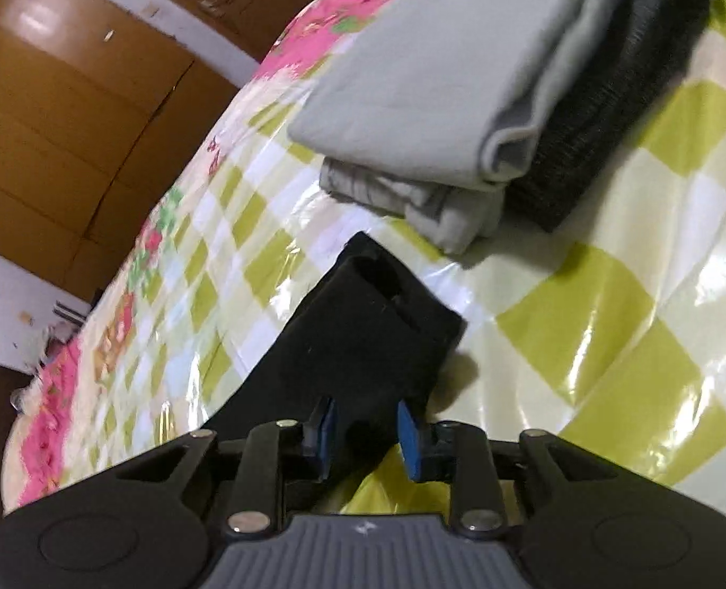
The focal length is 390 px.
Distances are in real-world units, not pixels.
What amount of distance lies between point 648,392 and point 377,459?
0.349 ft

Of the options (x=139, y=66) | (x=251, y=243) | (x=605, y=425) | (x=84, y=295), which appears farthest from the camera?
(x=84, y=295)

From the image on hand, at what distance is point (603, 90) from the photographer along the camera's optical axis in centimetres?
13.1

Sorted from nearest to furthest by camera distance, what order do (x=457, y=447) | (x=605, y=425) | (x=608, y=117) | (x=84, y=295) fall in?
(x=457, y=447), (x=605, y=425), (x=608, y=117), (x=84, y=295)

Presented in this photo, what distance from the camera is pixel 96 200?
75.56 inches

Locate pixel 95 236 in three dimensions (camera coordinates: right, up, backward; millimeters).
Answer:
(-1642, 380, -2012)

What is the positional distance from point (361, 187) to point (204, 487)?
215mm

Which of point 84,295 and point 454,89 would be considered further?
point 84,295

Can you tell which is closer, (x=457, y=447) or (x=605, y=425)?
(x=457, y=447)

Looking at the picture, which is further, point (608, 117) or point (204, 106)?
point (204, 106)

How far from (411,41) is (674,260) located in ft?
0.604

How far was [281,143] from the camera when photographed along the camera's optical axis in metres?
0.415

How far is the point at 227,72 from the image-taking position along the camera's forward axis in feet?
7.485

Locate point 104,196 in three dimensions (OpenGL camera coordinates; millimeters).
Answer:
(-1530, 602, -1934)

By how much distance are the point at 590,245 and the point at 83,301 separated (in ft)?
9.093

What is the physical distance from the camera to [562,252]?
156 mm

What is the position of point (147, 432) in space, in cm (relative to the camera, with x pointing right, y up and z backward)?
(-24.8, -15.4, -38.3)

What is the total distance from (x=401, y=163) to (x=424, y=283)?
6.3cm

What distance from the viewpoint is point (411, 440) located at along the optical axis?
3.81 inches

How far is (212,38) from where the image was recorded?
2145mm

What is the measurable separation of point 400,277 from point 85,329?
147.8cm

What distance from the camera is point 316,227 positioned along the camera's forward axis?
301mm

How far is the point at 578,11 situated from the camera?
118mm
